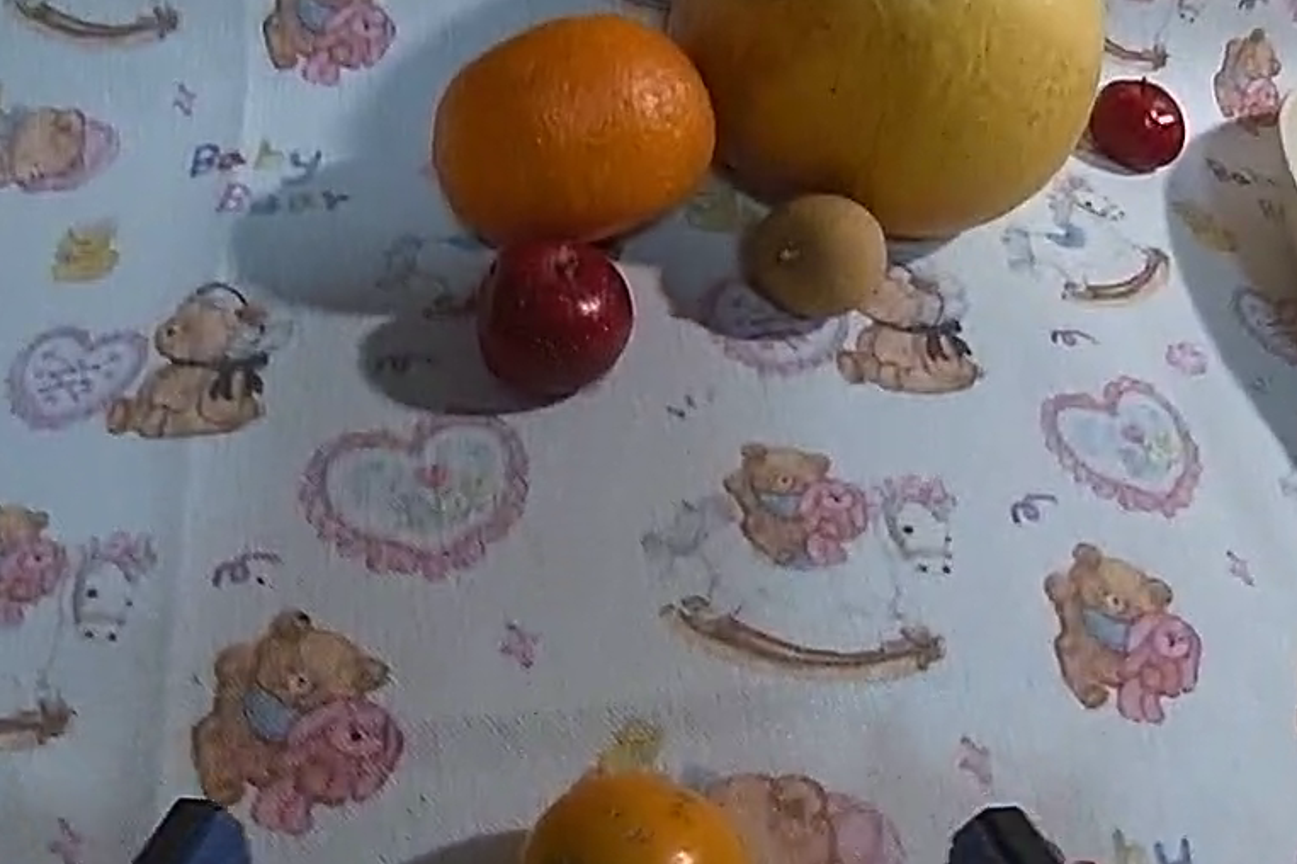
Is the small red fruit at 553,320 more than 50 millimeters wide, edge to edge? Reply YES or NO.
NO

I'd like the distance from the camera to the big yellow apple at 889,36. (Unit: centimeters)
The camera is 15.9 centimeters from the big yellow apple at 889,36.

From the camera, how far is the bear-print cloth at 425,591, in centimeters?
Looks like 15.6 centimeters.

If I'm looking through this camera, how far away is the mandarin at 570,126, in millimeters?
163 millimeters.

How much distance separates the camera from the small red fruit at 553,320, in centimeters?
Depth: 16.6 centimeters.

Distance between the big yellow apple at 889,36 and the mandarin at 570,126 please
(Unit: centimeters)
Close to 5.7 centimeters.

